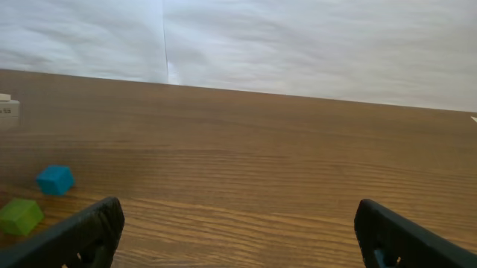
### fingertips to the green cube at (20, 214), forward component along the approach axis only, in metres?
0.108 metres

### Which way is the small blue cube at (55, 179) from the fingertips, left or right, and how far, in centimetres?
Left 22.8 centimetres

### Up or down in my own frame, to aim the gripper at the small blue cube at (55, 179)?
Down

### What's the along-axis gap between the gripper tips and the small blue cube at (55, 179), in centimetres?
16.1 centimetres

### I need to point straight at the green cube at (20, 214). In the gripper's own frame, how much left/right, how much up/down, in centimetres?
Left 23.0 centimetres, down 11.9 centimetres

